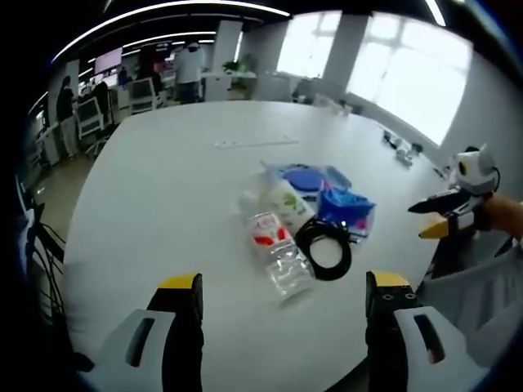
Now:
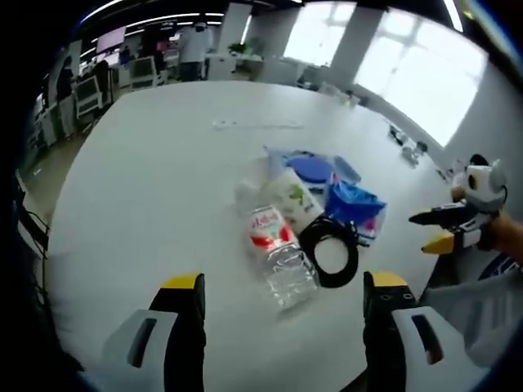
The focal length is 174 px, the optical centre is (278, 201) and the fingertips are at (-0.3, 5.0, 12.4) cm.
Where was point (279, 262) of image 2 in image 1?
[279, 257]
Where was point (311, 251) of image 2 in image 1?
[307, 249]
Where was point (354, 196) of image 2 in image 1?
[345, 200]
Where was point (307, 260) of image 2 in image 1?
[303, 257]
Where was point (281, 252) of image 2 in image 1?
[280, 249]
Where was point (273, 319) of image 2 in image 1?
[274, 308]
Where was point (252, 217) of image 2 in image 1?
[253, 221]
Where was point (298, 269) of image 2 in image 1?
[296, 264]
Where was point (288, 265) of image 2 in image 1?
[287, 260]
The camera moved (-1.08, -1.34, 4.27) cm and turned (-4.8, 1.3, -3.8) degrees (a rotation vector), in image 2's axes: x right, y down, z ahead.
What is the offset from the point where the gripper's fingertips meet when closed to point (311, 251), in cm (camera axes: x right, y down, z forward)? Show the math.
Match in image 1: (307, 249)
Lens distortion: small
Corrected for the turn = (307, 249) rotated by (4.8, -1.3, 3.8) degrees = (300, 235)
Shift in y = 235 - 251 = -16 px
Pixels from centre = 235 - 201 = 34 px
Depth = (focal length * move down - pixels from centre * move ahead) / shift = (174 * (-1.34) - 34 * 4.27) / (-16) = (-233.16 - 145.18) / (-16) = -378.34 / (-16) = 23.6 cm
Right of the camera ≈ 4.7 cm
Down from the camera ≈ 7.0 cm
Offset = (right, down, depth) - fingertips = (4.7, 7.0, 23.6) - (-0.3, 5.0, 12.4) = (5.0, 2.0, 11.2) cm
Between the fingers? no
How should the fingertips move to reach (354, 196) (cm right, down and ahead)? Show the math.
Match in image 1: (345, 200)
Lens distortion: too large to triangulate
Depth by eye ≈ 32.1 cm
Right of the camera ≈ 15.0 cm
Down from the camera ≈ -1.1 cm
Offset = (right, down, depth) - fingertips = (15.0, -1.1, 32.1) - (-0.3, 5.0, 12.4) = (15.3, -6.1, 19.7) cm
Between the fingers? no
